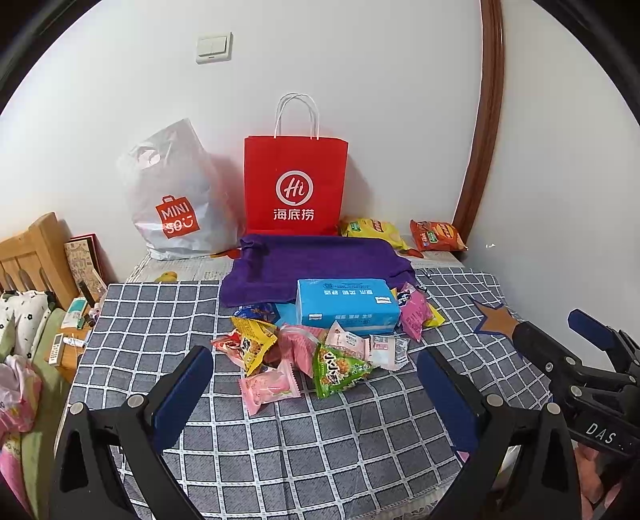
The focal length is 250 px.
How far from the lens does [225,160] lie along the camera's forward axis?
1.784 feet

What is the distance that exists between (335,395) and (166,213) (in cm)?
49.5

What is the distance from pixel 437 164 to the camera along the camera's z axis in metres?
0.631

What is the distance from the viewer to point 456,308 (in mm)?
456

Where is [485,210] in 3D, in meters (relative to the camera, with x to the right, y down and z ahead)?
(0.554, -0.220, 0.637)

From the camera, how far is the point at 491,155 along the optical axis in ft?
1.815

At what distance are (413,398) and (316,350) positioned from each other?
14.9cm

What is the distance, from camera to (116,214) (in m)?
0.556

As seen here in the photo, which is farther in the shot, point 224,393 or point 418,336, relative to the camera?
point 418,336

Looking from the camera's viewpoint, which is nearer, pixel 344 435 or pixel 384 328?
pixel 344 435

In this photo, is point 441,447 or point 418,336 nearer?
point 441,447

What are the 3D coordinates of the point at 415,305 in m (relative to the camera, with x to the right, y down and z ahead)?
(0.159, 0.042, 0.367)

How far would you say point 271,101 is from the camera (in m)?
0.474

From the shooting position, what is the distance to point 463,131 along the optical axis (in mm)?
563

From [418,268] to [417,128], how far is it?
39.9cm

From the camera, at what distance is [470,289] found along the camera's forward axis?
1.703 feet

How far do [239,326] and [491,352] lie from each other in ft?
1.397
